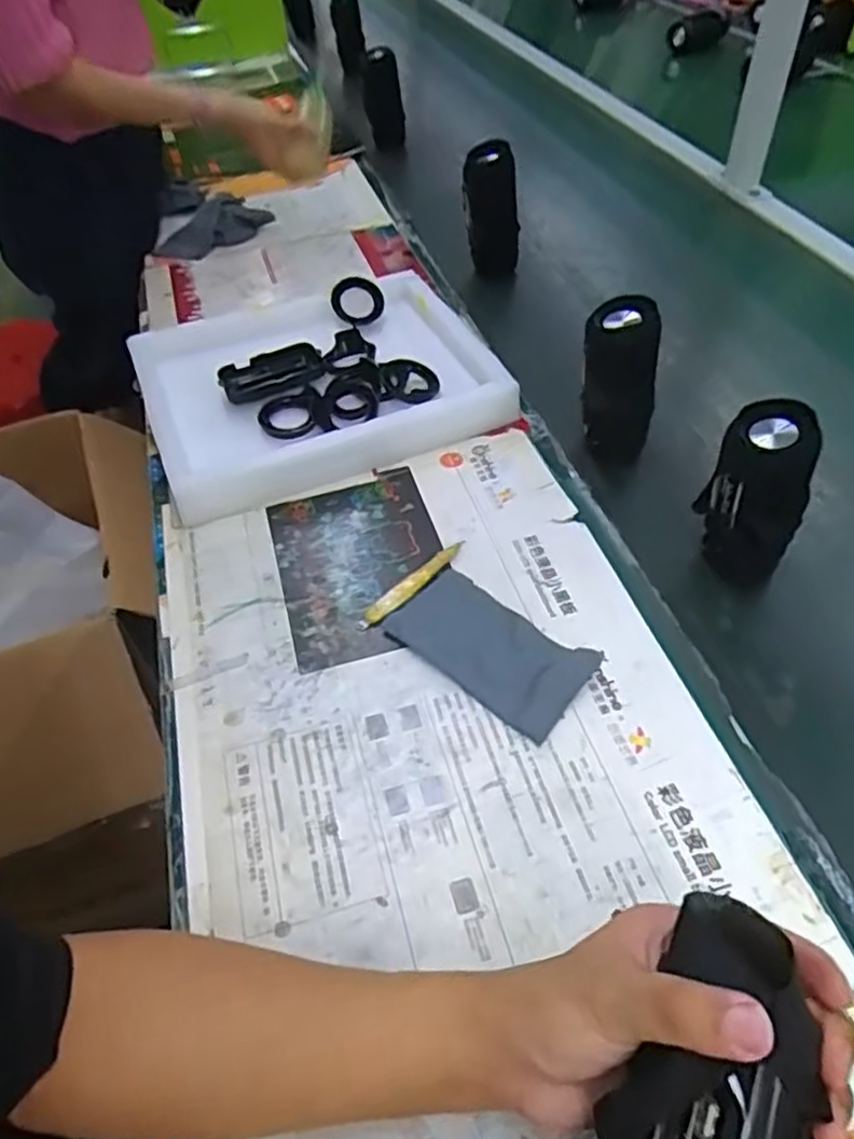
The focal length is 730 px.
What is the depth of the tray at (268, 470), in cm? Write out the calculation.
Edges: (154, 443), (490, 351)
Actual size across the view ≈ 37.6 cm
Apparent size = √((490 − 154)² + (443 − 351)²) = 348 px
Depth = focal length × actual size / apparent size = 730 × 37.6 / 348 = 78.9 cm
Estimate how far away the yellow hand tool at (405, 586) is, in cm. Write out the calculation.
Edges: (360, 627), (462, 545)
Actual size across the view ≈ 11.1 cm
Apparent size = √((462 − 360)² + (627 − 545)²) = 131 px
Depth = focal length × actual size / apparent size = 730 × 11.1 / 131 = 61.9 cm
